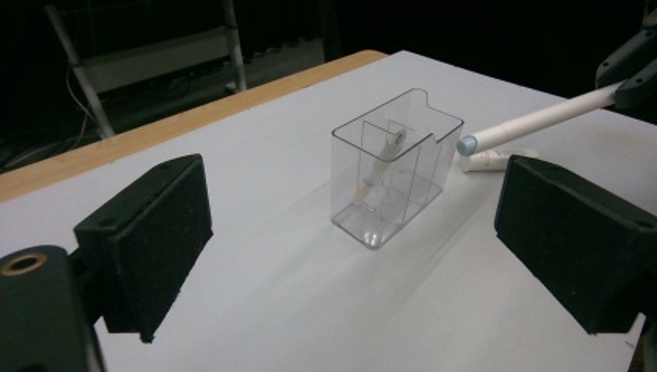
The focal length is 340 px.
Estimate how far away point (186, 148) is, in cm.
44.2
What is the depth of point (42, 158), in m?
1.55
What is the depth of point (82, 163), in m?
0.44
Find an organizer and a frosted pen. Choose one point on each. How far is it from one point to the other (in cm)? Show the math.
Organizer: at (375, 182), depth ≈ 26.4 cm
Frosted pen: at (544, 118), depth ≈ 20.9 cm
Gap across the image ≈ 10.6 cm
Depth gap = 26.4 - 20.9 = 5.5 cm
Straight-line distance = √(gap across the image² + depth gap²) = √(10.6² + 5.5²) = 11.9 cm
